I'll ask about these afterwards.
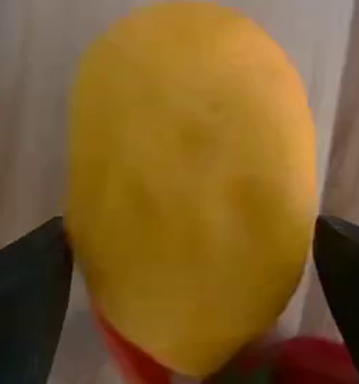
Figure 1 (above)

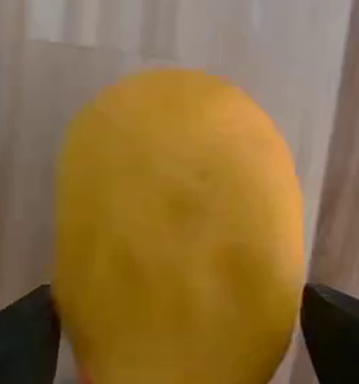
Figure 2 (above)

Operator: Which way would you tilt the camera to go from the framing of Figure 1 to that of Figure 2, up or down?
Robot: up
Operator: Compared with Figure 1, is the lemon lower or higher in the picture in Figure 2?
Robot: lower
